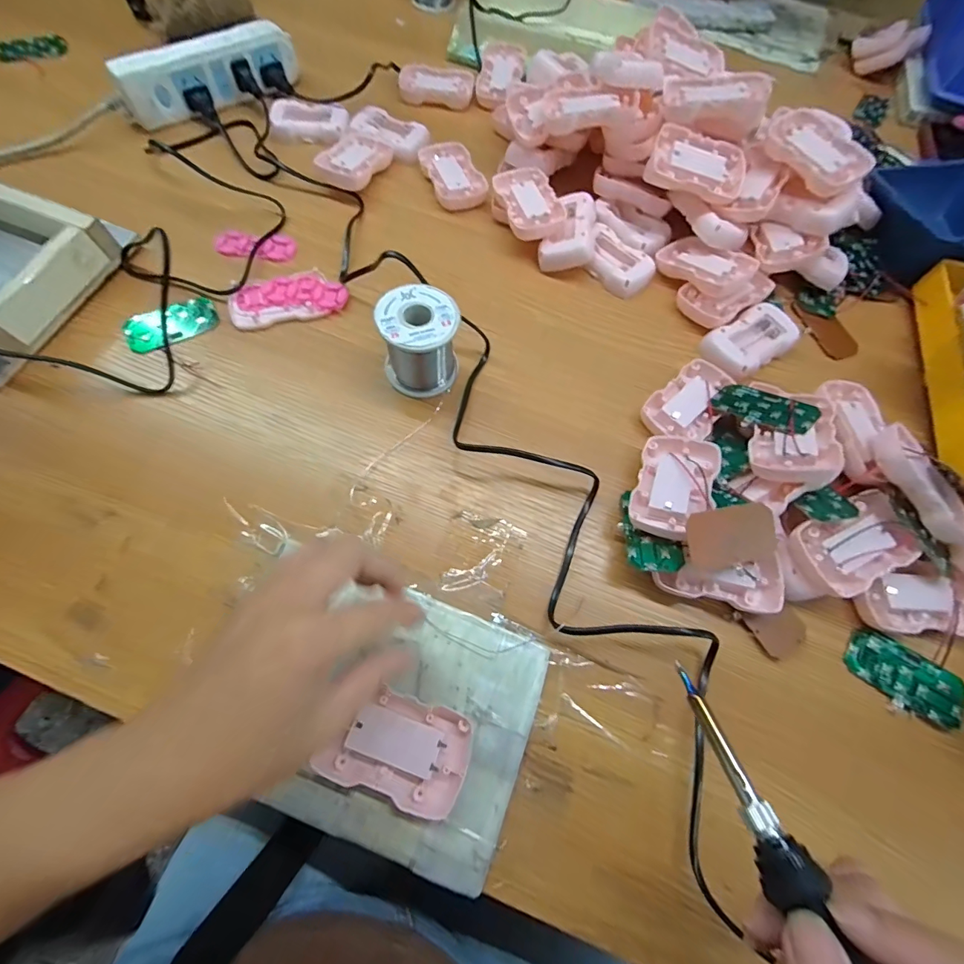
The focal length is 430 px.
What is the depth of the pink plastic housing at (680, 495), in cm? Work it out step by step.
Endpoints: (685, 438), (665, 538)
True span ≈ 7.6 cm
Span in pixels = √((685 - 665)² + (538 - 438)²) = 102 px
Depth = focal length · true span / span in pixels = 430 · 7.6 / 102 = 32.0 cm
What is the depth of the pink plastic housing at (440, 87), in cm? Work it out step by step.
Endpoints: (397, 81), (474, 91)
True span ≈ 9.6 cm
Span in pixels = √((474 - 397)² + (91 - 81)²) = 78 px
Depth = focal length · true span / span in pixels = 430 · 9.6 / 78 = 52.9 cm
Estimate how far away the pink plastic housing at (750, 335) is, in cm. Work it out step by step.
Endpoints: (706, 361), (785, 312)
True span ≈ 8.6 cm
Span in pixels = √((785 - 706)² + (361 - 312)²) = 93 px
Depth = focal length · true span / span in pixels = 430 · 8.6 / 93 = 39.8 cm
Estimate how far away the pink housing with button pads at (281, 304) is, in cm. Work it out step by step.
Endpoints: (228, 311), (347, 289)
True span ≈ 11.1 cm
Span in pixels = √((347 - 228)² + (311 - 289)²) = 121 px
Depth = focal length · true span / span in pixels = 430 · 11.1 / 121 = 39.4 cm
